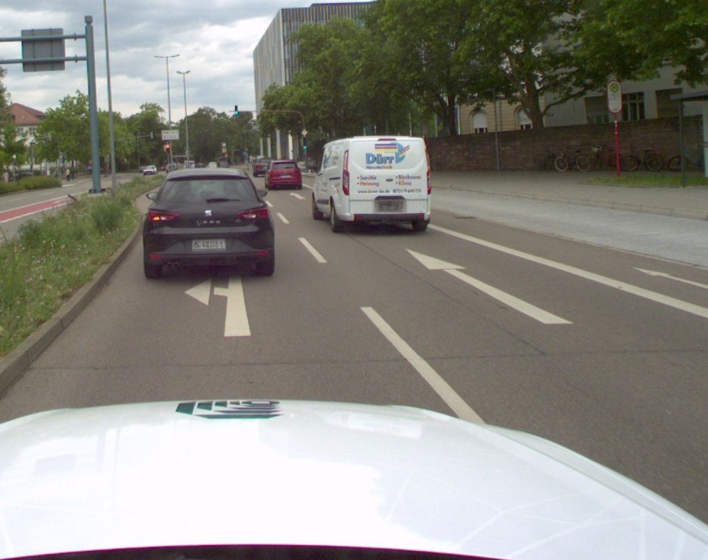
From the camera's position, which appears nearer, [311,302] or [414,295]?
[311,302]

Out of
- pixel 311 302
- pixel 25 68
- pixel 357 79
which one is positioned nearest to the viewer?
pixel 311 302

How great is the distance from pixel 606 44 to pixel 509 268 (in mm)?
19129

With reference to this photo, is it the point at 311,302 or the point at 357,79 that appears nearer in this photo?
the point at 311,302

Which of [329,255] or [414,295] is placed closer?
[414,295]

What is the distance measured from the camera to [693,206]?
15.0m

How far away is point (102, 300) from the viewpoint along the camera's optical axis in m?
6.92

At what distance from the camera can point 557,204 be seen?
1906 centimetres

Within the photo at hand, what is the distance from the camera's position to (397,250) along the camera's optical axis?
10947 mm

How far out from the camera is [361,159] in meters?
12.2

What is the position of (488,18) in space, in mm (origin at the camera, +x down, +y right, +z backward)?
(-10371, 5302, -25786)

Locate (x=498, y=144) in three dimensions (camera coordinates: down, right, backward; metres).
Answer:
(-7.62, 7.81, -37.25)

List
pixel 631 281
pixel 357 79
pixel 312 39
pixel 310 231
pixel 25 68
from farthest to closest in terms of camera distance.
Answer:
pixel 312 39
pixel 357 79
pixel 25 68
pixel 310 231
pixel 631 281

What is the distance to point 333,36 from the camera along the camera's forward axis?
6472 centimetres

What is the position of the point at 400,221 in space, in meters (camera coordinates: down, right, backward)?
(-1.11, 0.79, -12.44)

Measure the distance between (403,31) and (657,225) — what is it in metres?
19.2

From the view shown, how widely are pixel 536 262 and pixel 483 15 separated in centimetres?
1927

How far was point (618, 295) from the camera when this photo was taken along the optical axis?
767cm

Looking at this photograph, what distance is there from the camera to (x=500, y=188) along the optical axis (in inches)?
941

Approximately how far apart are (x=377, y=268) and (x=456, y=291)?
1715mm

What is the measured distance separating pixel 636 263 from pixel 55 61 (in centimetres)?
2256

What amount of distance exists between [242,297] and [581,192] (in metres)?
15.3

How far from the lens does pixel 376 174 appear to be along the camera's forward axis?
1226cm
